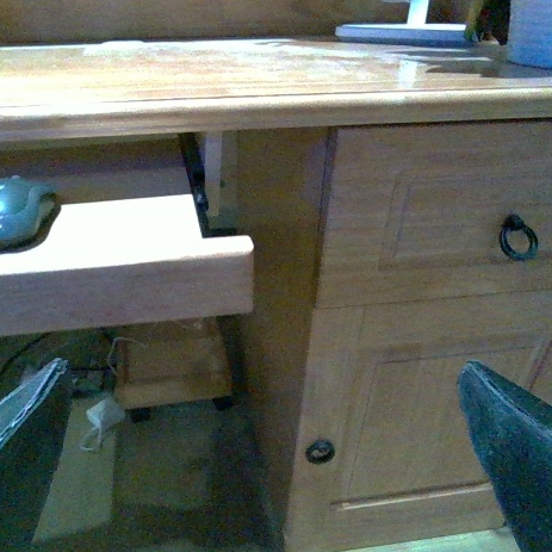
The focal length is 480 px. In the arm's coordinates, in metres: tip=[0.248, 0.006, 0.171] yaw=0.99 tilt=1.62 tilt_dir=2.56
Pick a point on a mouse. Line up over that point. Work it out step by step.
Mouse: pixel (2, 212)
Where the gripper would land: (259, 405)
Gap right in the picture ≈ -0.148 m
Gap up in the picture ≈ 0.204 m
Picture right, in the arm's axes = (cos(yaw), sin(yaw)) = (cos(0.99), sin(0.99)) = (0.549, 0.836)
Picture up, in the arm's axes = (-sin(yaw), cos(yaw)) = (-0.836, 0.549)
Move = gap right * picture right + gap up * picture up = -0.148 * (0.549, 0.836) + 0.204 * (-0.836, 0.549) = (-0.252, -0.012) m
Target = tip + move = (0.248, 0.006) + (-0.252, -0.012) = (-0.004, -0.006) m
Length of the move = sqrt((-0.252)^2 + (-0.012)^2) = 0.252 m
Lined up before the move (within 0.02 m)? 0.252 >= 0.02, so no
